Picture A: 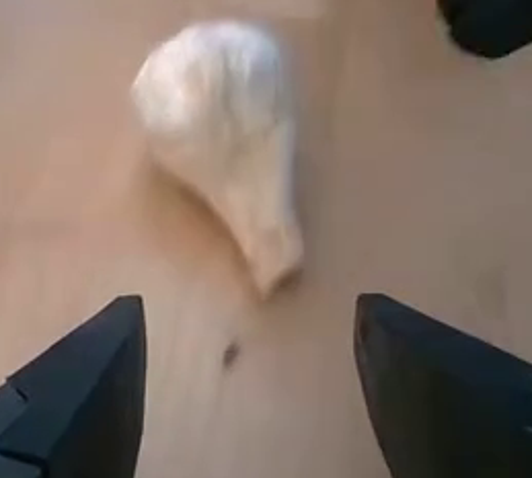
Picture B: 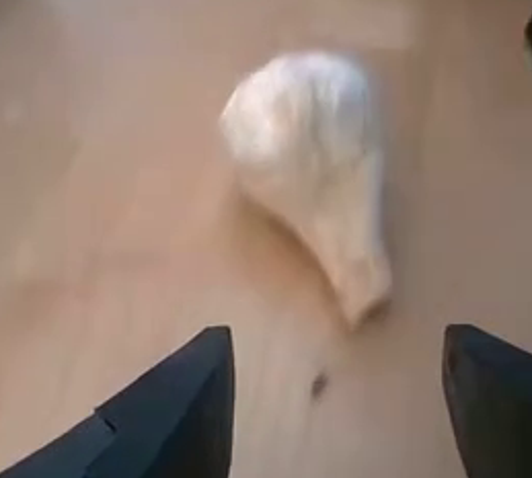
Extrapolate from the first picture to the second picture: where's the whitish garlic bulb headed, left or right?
right
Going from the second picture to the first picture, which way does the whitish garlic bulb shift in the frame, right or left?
left
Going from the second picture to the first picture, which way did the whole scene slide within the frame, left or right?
left
